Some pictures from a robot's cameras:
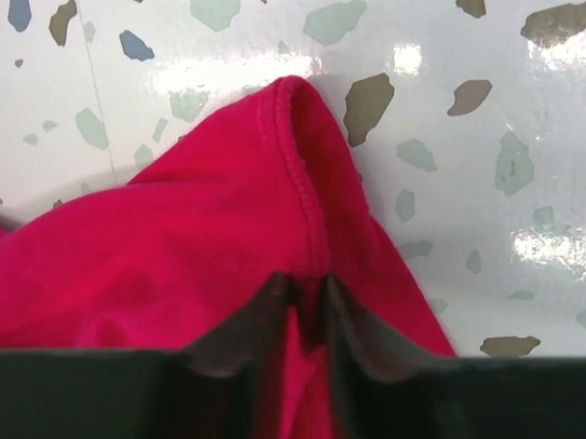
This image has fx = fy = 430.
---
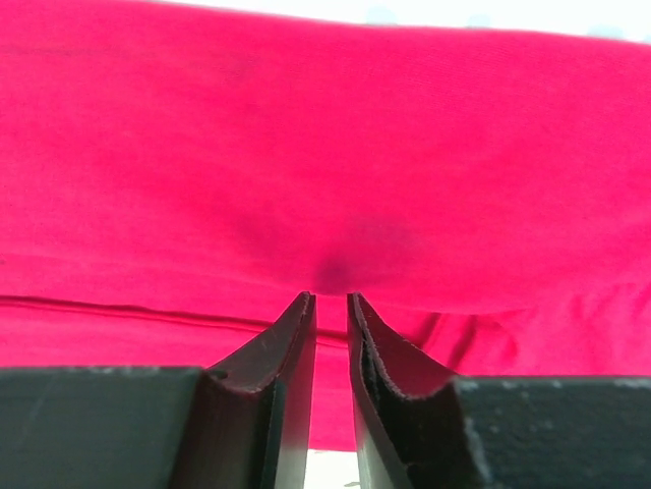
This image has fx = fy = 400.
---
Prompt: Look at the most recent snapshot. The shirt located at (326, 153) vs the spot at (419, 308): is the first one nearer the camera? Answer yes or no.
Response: Yes.

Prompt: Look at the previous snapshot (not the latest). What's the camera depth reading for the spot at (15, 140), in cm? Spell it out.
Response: Twenty centimetres.

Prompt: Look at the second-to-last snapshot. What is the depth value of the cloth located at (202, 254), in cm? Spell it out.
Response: Seventeen centimetres.

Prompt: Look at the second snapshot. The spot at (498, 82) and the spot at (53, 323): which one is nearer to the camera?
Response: The spot at (498, 82).

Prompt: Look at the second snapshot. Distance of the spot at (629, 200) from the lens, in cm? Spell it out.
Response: Fifteen centimetres.

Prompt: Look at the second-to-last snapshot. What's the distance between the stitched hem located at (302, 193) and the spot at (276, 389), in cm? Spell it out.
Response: Six centimetres.

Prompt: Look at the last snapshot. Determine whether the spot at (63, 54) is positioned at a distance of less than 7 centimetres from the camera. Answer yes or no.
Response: No.

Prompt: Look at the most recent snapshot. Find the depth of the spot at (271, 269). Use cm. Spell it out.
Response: Sixteen centimetres.

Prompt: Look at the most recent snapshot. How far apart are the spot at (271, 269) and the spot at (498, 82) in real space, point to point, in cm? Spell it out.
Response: Ten centimetres.

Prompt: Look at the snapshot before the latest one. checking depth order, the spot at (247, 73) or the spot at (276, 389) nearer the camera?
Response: The spot at (276, 389).

